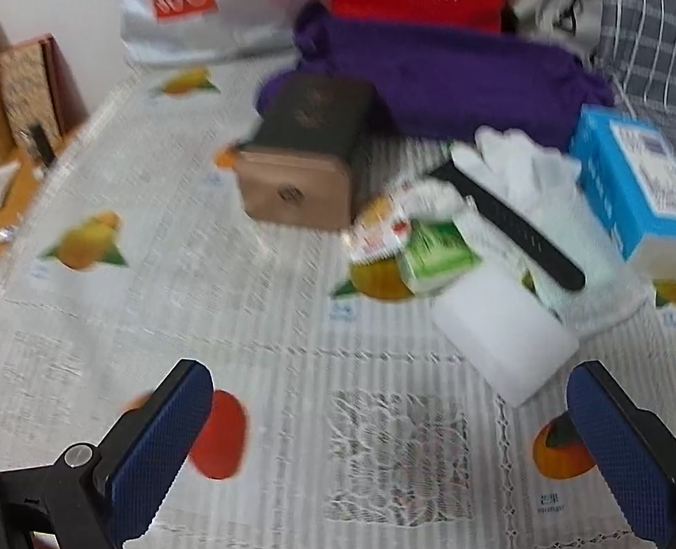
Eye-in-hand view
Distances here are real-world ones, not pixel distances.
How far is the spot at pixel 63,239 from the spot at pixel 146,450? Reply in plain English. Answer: Going straight from the spot at pixel 63,239 to the spot at pixel 146,450 covers 31.5 centimeters.
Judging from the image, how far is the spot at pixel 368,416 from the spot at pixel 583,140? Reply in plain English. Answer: The spot at pixel 583,140 lies at a distance from the spot at pixel 368,416 of about 30.4 centimeters.
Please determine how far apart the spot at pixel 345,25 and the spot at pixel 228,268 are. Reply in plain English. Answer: The spot at pixel 345,25 and the spot at pixel 228,268 sit about 36.6 centimeters from each other.
